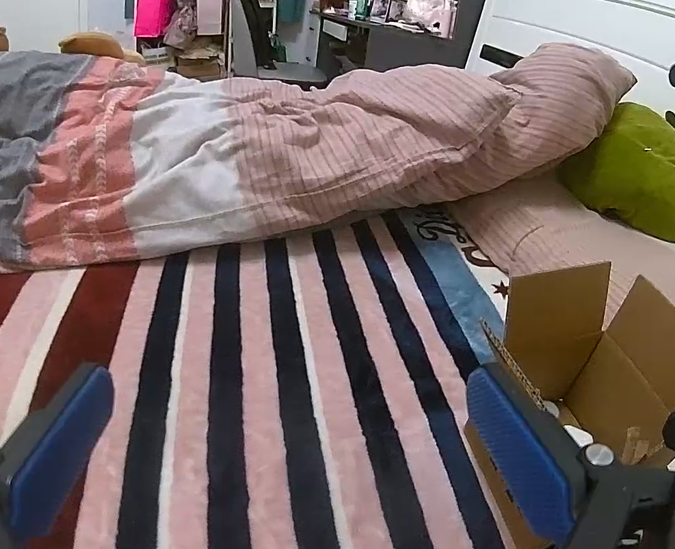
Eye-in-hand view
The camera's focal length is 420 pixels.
Depth reading at the spot at pixel <4, 65>, in cm?
=> About 46.5 centimetres from the camera.
how about the spot at pixel <155, 273>, is it farther than 20 centimetres from the camera
=> yes
the spot at pixel <412, 193> further than 30 centimetres from cam
=> yes
Along the viewing direction, how far away is the spot at pixel <280, 242>, in cm?
=> Roughly 61.2 centimetres from the viewpoint.
Camera distance of the spot at pixel <242, 168>, in cm?
=> Its depth is about 54.7 centimetres.
